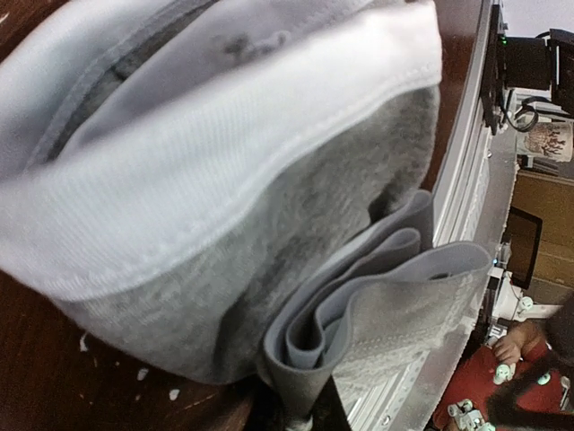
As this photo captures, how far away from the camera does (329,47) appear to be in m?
0.044

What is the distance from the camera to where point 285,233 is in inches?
2.71

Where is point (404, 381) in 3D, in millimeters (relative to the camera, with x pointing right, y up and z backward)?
(92, -133, -222)

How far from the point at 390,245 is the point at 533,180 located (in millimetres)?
2896

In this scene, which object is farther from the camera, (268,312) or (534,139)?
(534,139)

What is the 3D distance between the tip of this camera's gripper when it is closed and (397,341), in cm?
3.8

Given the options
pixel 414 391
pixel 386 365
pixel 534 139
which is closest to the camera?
pixel 386 365

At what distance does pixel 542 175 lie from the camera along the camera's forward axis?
6.758 ft

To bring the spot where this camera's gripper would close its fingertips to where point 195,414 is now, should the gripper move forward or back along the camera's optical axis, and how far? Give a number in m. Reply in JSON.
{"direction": "back", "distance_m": 0.017}

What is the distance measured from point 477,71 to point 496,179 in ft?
0.658

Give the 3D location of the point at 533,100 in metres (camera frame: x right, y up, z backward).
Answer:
(0.276, 0.144, -0.255)

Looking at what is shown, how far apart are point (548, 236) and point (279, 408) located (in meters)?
2.736

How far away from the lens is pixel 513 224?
137.2 centimetres

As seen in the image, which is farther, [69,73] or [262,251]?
[262,251]

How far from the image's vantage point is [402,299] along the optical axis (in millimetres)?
91

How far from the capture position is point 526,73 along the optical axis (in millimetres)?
236

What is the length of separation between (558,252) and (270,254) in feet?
9.093

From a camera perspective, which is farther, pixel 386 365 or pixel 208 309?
pixel 386 365

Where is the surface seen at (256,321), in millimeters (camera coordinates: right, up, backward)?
(-10, -25, -73)

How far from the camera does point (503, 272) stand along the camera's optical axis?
70.6cm

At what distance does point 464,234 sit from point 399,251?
0.624 ft

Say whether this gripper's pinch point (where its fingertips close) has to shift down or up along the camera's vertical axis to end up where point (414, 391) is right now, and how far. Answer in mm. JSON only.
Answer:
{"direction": "down", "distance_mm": 134}

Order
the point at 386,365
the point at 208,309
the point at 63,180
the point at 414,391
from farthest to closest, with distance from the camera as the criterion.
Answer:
the point at 414,391
the point at 386,365
the point at 208,309
the point at 63,180

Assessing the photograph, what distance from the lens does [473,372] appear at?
2.612 ft

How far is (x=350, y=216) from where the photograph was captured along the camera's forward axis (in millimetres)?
84

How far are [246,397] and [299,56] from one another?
0.329ft

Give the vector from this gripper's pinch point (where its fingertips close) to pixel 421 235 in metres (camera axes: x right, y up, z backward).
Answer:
(0.045, 0.048, -0.010)
